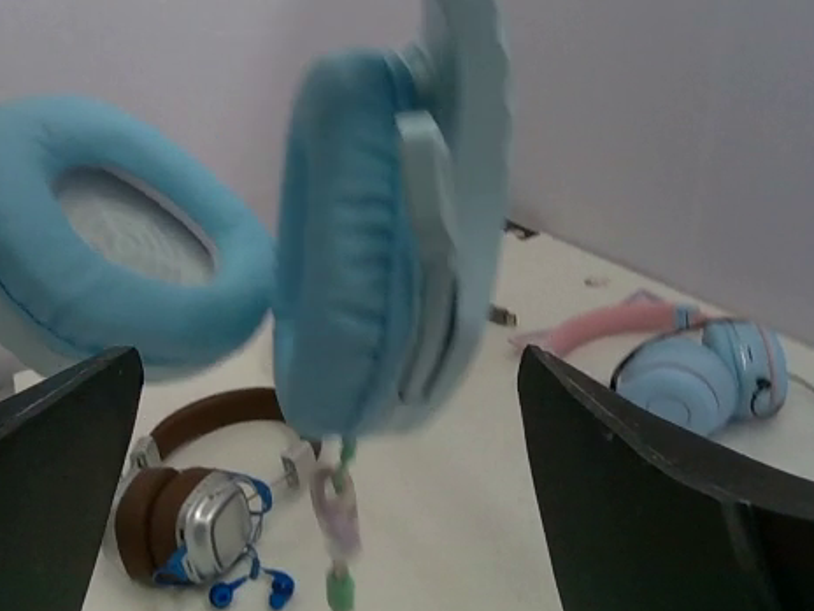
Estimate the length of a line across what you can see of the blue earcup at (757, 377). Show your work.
Actual size ≈ 7.8 cm
Opposite edges: (732, 322), (773, 413)
Size in pixels = sqrt((773 - 732)^2 + (413 - 322)^2) = 100 px
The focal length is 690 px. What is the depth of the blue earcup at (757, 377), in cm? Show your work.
Depth = focal length * actual size / size in pixels = 690 * 7.8 / 100 = 53.8 cm
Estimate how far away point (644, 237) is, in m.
0.805
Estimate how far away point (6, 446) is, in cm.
9.3
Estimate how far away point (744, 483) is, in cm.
7.9
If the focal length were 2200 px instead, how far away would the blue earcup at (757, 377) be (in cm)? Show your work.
Depth = focal length * actual size / size in pixels = 2200 * 7.8 / 100 = 171.6 cm
